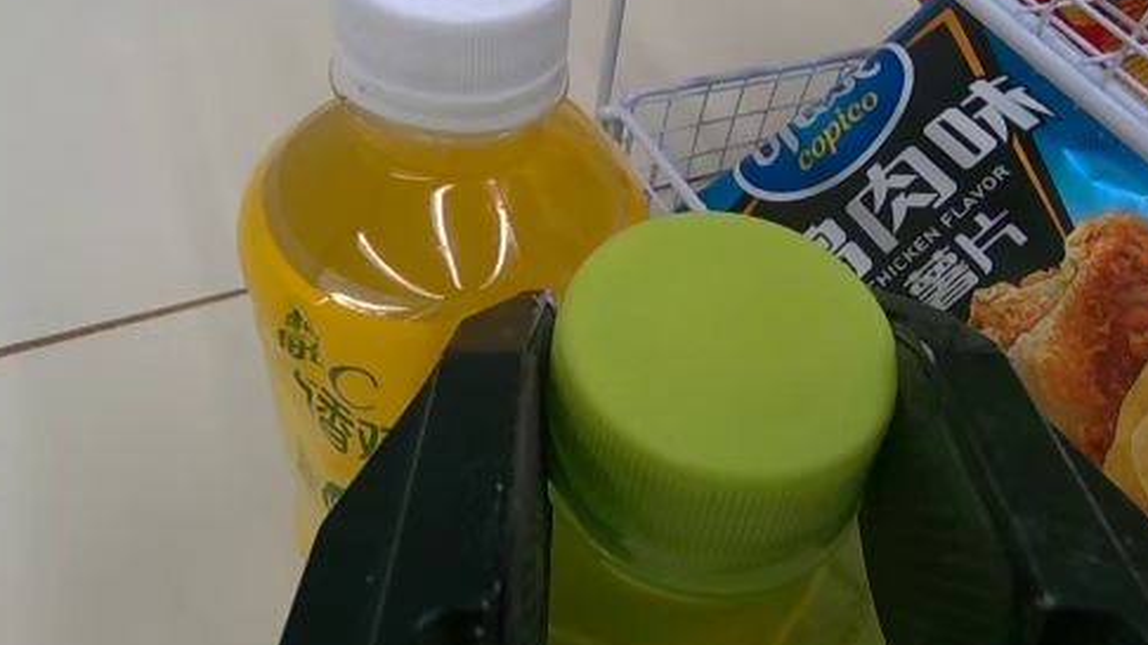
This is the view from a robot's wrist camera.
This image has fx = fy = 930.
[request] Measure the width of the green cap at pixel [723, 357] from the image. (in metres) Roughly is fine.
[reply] 0.03 m
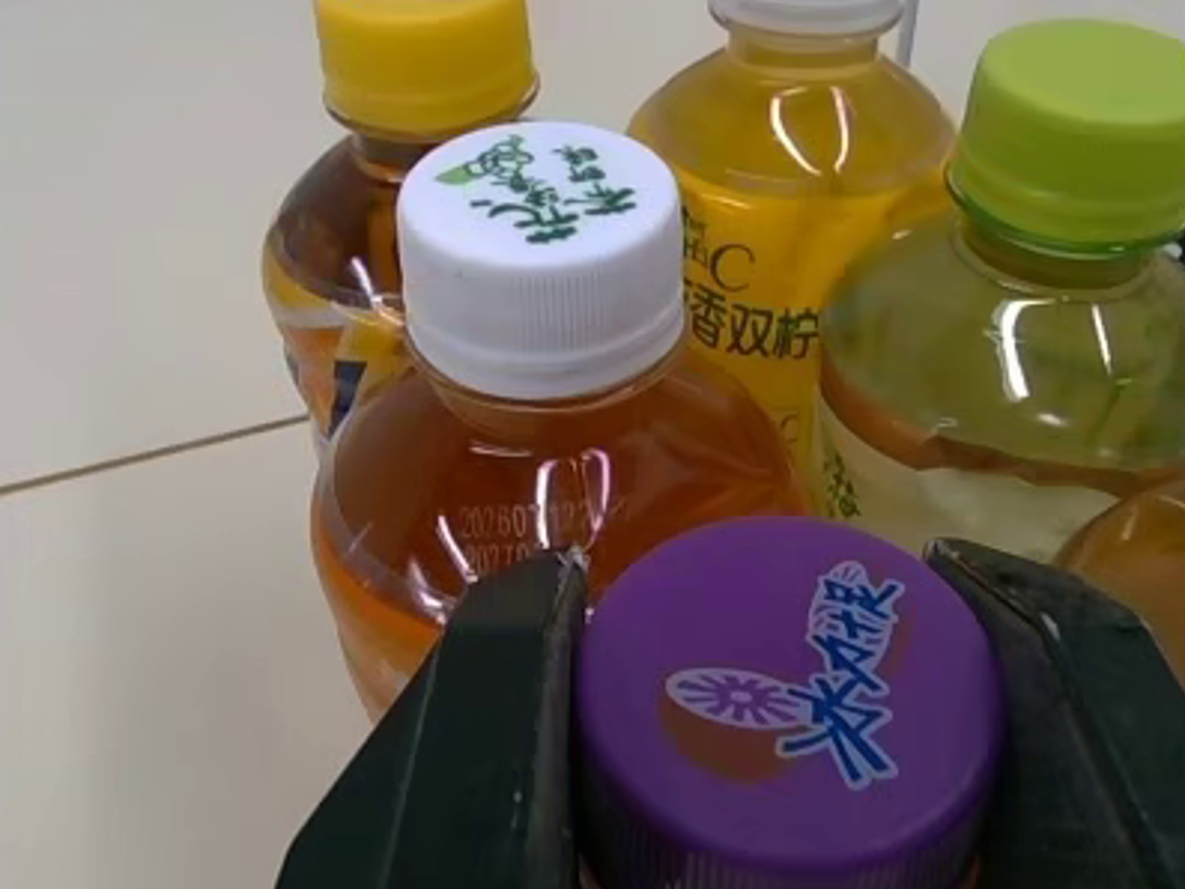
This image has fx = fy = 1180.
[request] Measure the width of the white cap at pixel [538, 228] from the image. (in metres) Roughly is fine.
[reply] 0.03 m
